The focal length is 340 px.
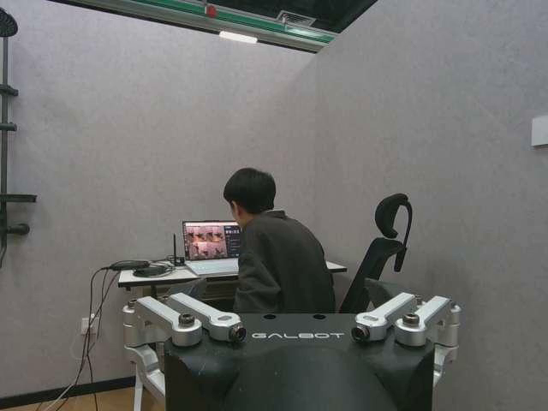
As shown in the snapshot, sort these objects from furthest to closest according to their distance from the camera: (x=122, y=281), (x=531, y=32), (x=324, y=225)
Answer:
(x=324, y=225) > (x=122, y=281) > (x=531, y=32)

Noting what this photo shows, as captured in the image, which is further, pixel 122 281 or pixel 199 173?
pixel 199 173

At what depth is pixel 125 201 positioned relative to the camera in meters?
1.982

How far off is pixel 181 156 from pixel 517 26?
1.724m

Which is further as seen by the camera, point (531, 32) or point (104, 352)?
point (104, 352)

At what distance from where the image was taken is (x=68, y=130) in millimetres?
1871

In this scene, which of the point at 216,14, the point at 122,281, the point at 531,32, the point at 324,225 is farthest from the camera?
the point at 216,14

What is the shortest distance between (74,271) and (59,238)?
0.205 metres

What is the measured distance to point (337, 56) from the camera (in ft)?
7.087

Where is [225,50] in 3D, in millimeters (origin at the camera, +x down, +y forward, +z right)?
(-1030, 2196, -296)

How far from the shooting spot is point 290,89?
237.0 cm

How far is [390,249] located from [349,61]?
54.18 inches

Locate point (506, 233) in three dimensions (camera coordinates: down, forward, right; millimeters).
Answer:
(93, 1160, 822)

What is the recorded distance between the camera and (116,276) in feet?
6.319

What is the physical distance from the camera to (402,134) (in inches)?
64.03

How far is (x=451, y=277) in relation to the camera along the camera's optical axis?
4.456 feet

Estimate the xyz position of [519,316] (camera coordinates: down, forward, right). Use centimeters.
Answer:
(36.9, 111.7, 83.5)

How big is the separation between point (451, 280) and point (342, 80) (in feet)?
4.482

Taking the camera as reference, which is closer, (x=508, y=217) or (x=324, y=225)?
(x=508, y=217)

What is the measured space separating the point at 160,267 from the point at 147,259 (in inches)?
14.05

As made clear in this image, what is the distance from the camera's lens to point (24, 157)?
5.889 ft

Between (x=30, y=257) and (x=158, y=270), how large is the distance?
29.78 inches

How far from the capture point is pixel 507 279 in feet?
3.790
